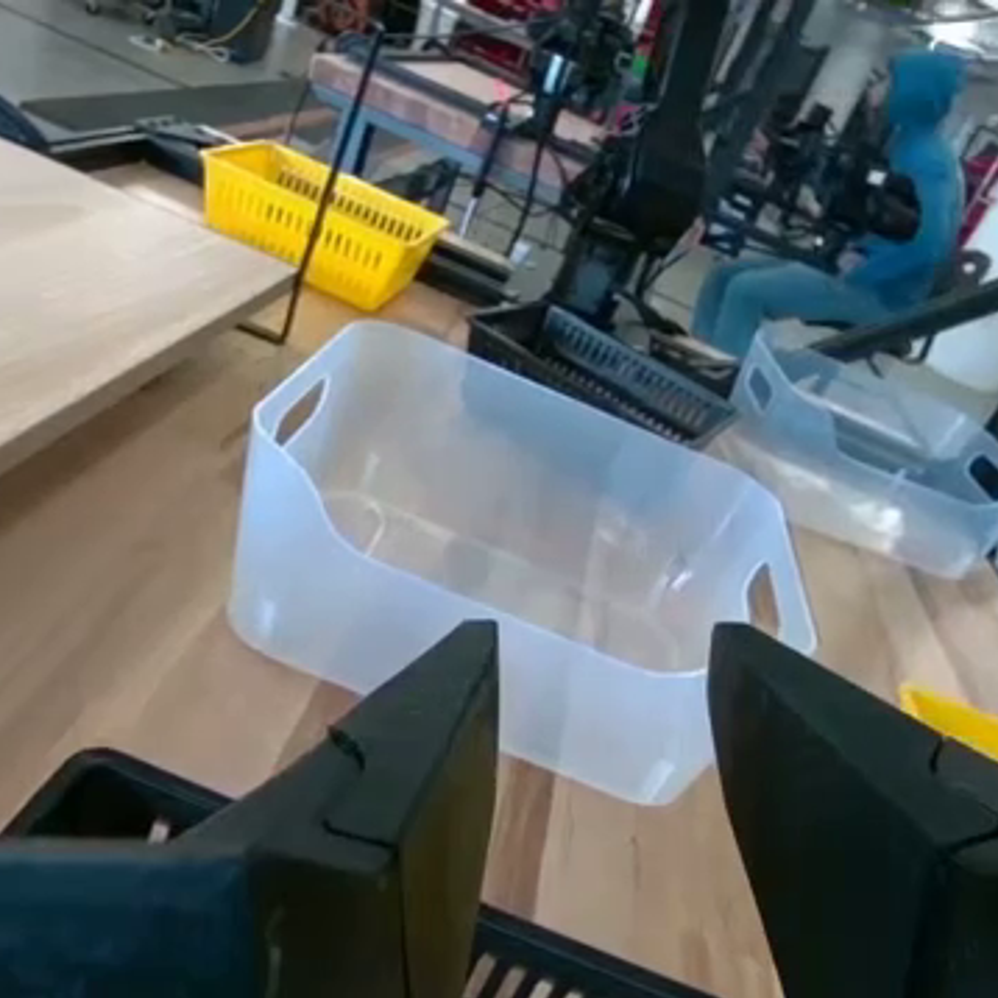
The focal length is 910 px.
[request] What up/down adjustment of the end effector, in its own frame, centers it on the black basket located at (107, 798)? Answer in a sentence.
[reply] It's 6.5 cm down.
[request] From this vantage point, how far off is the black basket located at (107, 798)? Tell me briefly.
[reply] Estimated at 18.7 cm.
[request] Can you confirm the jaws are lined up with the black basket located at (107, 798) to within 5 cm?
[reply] no
